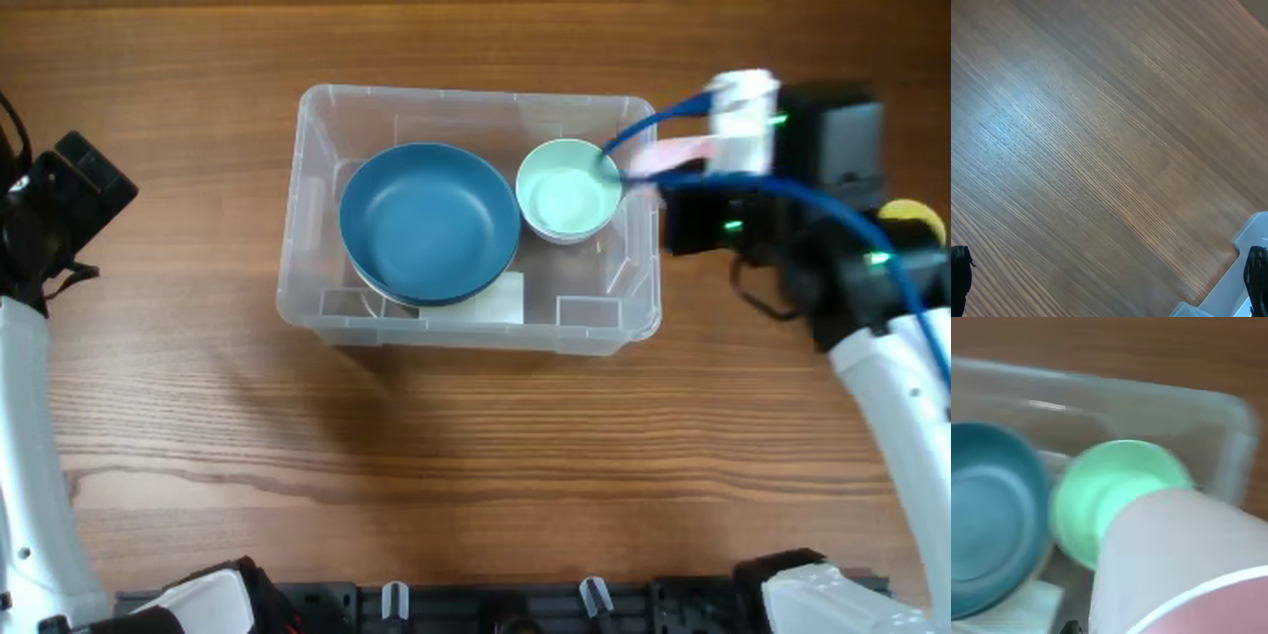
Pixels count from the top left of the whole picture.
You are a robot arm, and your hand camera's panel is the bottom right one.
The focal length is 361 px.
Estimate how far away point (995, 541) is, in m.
0.38
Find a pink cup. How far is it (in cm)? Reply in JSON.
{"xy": [1245, 596], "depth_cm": 15.0}
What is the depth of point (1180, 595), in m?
0.07
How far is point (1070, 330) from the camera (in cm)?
48.1
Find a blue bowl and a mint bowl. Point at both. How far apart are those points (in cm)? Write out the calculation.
Blue bowl: pixel (951, 518), depth ≈ 39.6 cm
Mint bowl: pixel (1106, 506), depth ≈ 35.9 cm
Gap in the image plane ≈ 17.0 cm
Depth gap = 39.6 − 35.9 = 3.7 cm
Straight-line distance = √(gap in the image plane² + depth gap²) = √(17.0² + 3.7²) = 17.4 cm
